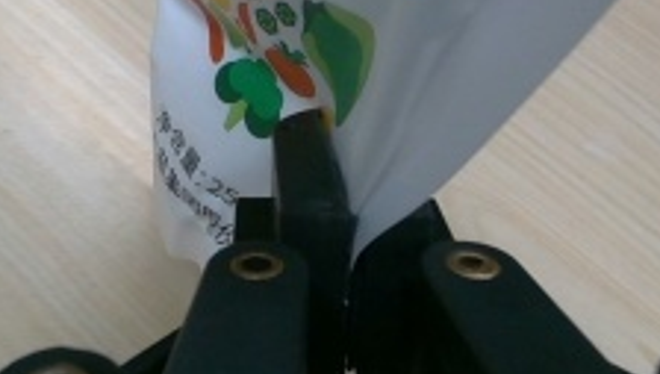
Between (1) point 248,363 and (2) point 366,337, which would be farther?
(2) point 366,337

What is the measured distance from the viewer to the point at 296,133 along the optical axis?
100mm

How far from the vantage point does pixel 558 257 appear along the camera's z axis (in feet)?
0.772

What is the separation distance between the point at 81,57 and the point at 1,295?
0.272 feet

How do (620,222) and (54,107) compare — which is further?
(620,222)

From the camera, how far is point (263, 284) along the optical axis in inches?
2.79

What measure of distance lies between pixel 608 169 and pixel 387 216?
0.213 meters

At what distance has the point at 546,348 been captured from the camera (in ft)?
0.208

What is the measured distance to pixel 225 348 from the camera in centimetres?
6.1

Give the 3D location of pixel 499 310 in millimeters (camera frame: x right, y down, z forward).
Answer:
(17, 12, 68)

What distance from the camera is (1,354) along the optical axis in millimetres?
155

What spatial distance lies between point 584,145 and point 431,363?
217mm

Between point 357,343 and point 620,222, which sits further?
point 620,222

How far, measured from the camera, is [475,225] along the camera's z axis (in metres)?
0.229

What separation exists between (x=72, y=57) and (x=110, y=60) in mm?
12

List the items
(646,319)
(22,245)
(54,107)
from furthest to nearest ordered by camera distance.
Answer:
(646,319)
(54,107)
(22,245)

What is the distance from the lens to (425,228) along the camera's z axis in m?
0.084

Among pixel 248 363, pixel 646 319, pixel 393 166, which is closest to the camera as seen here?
pixel 248 363

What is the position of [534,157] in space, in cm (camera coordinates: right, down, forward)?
(7.9, -1.2, 25.6)

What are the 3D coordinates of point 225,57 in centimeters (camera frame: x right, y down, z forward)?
(-2.1, -2.6, 12.4)

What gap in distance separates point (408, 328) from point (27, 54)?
0.167m

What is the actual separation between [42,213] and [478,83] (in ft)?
0.476

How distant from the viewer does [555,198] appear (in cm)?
24.9
